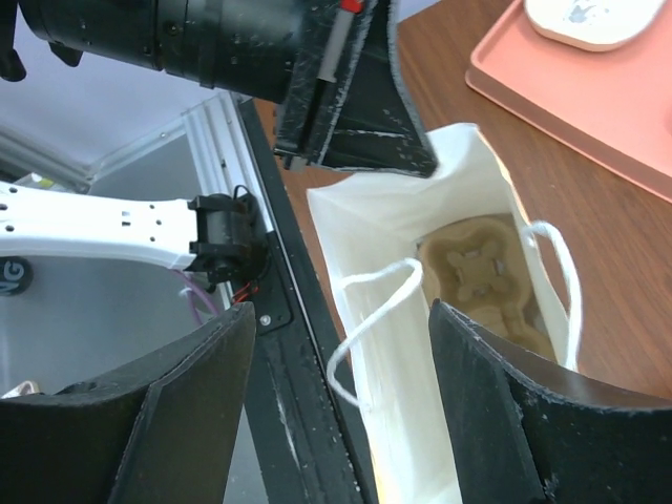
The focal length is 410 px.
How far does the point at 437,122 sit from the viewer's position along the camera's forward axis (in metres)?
0.554

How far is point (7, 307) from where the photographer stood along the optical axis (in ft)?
2.216

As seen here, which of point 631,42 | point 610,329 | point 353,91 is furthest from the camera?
point 631,42

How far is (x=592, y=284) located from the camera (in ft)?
1.492

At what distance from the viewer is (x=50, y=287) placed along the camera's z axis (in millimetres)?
662

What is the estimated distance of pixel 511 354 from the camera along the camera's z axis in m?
0.097

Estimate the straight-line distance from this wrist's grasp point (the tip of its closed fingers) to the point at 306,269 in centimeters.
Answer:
40.8

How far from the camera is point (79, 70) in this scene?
54.7 cm

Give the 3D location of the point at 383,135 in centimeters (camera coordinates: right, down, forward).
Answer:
(2.2, -6.7, 22.6)

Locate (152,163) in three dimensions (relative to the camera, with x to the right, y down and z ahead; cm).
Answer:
(-31.3, -15.6, 67.1)

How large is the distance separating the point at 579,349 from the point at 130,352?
0.582 metres

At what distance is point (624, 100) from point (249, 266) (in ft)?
1.609

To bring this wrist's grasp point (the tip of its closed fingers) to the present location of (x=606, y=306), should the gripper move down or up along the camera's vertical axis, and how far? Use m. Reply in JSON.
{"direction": "down", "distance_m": 0.034}

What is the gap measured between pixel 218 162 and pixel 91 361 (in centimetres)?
35.2

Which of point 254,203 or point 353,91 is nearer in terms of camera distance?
point 353,91

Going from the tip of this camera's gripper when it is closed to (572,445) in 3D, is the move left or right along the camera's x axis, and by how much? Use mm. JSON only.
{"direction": "right", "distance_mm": 33}

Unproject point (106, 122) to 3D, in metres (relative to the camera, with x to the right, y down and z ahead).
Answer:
(-0.371, -0.212, 0.637)

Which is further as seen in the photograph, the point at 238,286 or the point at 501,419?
the point at 238,286

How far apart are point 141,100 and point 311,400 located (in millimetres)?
508

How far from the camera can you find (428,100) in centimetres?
56.5

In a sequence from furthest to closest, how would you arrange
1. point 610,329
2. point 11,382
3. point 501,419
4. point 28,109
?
point 11,382, point 28,109, point 610,329, point 501,419

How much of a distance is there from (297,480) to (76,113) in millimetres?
598

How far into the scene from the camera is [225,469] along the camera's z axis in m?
0.113

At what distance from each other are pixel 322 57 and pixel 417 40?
495mm

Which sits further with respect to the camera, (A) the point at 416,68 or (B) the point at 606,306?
(A) the point at 416,68

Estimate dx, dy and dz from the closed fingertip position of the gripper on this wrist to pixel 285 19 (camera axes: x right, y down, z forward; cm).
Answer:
(-2.3, -11.8, 2.1)

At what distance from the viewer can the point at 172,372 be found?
3.29 inches
